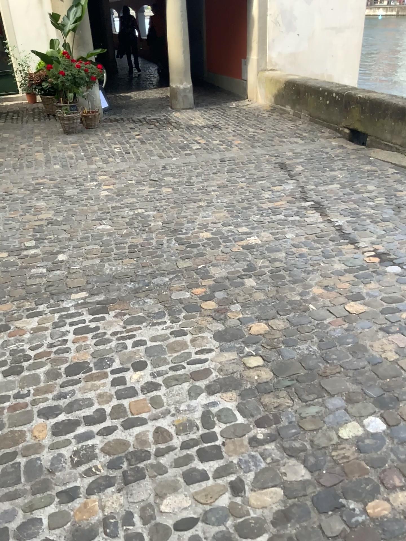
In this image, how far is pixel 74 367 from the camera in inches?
87.0

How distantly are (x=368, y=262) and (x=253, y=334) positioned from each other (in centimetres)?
121

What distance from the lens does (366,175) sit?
4.97 metres

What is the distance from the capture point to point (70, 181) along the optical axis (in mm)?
4820

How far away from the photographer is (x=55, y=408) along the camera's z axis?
1971 millimetres

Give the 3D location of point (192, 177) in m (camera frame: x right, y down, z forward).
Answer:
(-0.11, -0.95, 4.89)

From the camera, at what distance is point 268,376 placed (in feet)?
7.05

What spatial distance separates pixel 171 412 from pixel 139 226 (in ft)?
6.83

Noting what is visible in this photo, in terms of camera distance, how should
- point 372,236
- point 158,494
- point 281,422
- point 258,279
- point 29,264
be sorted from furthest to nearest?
point 372,236
point 29,264
point 258,279
point 281,422
point 158,494

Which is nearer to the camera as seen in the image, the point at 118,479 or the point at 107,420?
the point at 118,479

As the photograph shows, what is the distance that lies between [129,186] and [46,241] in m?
1.38

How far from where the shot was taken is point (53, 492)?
1.62m

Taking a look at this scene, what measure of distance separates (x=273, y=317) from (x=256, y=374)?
50cm

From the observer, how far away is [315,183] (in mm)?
4699

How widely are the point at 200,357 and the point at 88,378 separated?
0.56 m

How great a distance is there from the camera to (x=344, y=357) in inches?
89.1

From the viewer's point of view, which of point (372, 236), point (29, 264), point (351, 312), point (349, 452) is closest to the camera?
point (349, 452)

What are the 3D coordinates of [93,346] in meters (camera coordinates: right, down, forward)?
(-0.57, 0.43, 2.36)

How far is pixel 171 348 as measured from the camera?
2.34m

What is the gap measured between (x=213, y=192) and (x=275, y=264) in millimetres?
1582

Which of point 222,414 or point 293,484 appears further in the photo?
point 222,414

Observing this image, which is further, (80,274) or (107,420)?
(80,274)

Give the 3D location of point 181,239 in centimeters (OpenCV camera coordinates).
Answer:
(-16, -20, 353)
